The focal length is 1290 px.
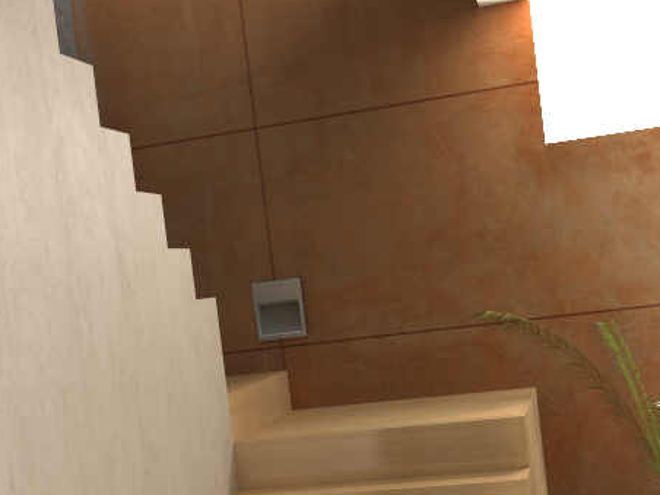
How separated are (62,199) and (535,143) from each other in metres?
2.64

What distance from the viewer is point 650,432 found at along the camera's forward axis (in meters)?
5.46

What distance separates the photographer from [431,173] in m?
5.64

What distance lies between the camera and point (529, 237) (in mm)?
5557

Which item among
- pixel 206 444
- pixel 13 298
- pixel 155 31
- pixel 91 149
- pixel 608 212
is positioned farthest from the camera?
pixel 155 31

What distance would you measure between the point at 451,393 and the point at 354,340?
475 mm

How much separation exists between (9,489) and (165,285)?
1.41 meters

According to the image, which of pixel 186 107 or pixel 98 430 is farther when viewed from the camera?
pixel 186 107

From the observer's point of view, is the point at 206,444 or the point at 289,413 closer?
the point at 206,444

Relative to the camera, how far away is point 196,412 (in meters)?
4.36

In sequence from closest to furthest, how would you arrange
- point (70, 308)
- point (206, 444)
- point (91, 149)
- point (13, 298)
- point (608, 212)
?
point (13, 298), point (70, 308), point (91, 149), point (206, 444), point (608, 212)

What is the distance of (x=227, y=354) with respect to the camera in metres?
5.80

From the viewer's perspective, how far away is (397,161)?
566 cm

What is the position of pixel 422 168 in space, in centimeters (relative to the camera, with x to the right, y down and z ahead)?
(39, -33, 564)

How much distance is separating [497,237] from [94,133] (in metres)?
2.31

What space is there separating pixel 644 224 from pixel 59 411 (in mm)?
3016

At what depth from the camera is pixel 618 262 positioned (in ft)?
18.0

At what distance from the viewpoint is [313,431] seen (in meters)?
4.81

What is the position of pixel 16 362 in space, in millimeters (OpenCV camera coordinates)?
(-745, 273, 3021)

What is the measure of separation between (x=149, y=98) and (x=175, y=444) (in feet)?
7.29

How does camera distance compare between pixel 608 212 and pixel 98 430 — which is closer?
pixel 98 430

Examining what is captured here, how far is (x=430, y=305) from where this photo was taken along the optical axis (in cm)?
563

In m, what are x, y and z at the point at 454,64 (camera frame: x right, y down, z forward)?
(0.51, -0.76, 5.62)
